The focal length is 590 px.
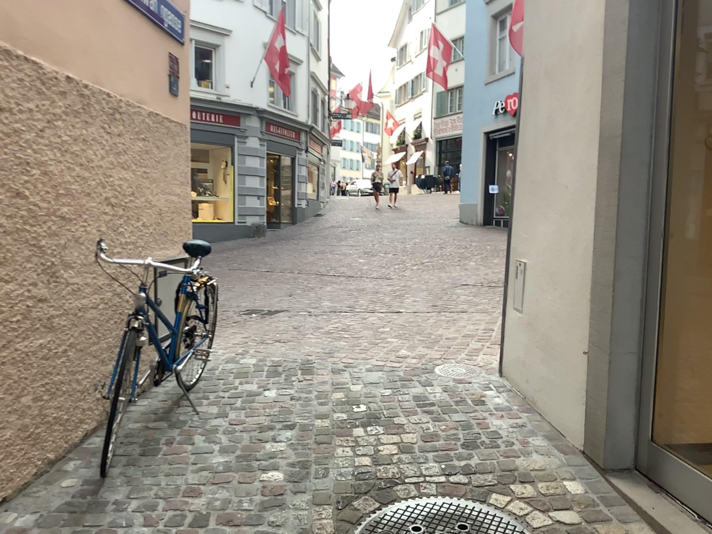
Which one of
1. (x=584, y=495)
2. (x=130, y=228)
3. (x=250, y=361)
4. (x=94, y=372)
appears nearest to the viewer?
(x=584, y=495)

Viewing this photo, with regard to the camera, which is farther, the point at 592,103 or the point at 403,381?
the point at 403,381

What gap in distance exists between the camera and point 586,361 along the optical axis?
8.55 ft

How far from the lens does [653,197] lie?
2.54 metres

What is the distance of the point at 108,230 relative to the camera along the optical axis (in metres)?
3.21

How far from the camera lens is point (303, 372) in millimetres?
3852

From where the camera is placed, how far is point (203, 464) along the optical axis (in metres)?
2.68

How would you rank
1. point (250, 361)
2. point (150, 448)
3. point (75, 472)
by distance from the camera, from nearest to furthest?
point (75, 472) < point (150, 448) < point (250, 361)

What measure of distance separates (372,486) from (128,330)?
1277mm

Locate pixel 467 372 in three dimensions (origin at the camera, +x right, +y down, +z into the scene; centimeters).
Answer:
(75, 67, 376)

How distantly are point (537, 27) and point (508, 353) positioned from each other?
1.86 meters

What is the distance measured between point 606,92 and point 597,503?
65.4 inches

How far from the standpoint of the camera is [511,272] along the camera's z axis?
355cm

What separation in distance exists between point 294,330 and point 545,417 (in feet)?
7.50

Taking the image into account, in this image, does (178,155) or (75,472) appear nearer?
(75,472)

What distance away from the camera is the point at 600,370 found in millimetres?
2510

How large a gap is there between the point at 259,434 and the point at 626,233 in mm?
1961

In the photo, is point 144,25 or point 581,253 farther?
point 144,25

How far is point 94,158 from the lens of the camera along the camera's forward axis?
3045 millimetres

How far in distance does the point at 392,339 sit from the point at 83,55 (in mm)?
2813

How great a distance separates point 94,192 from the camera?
3.05m

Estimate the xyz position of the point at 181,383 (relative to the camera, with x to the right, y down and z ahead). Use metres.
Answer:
(-0.99, 0.68, 3.44)

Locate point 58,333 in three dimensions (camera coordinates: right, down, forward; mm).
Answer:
(-1355, 309, 2740)
